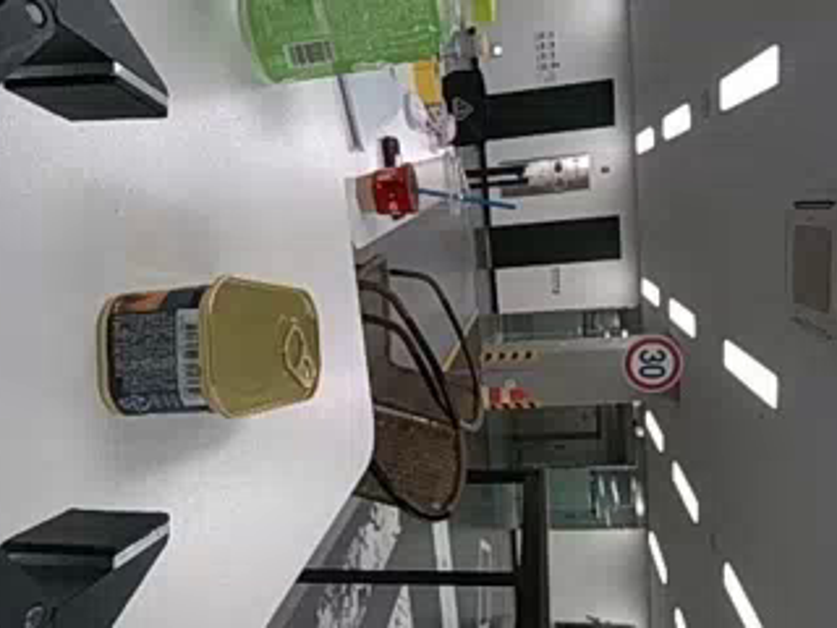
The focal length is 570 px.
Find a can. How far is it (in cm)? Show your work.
Pixel: (207, 346)
Endpoints: (209, 286), (209, 412)
Apparent size = 412 - 286 = 126 px
Actual size ≈ 4.7 cm
Depth = focal length · actual size / apparent size = 570 · 4.7 / 126 = 21.3 cm
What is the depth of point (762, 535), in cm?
478.0
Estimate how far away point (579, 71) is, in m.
8.807
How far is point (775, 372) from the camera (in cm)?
430.1
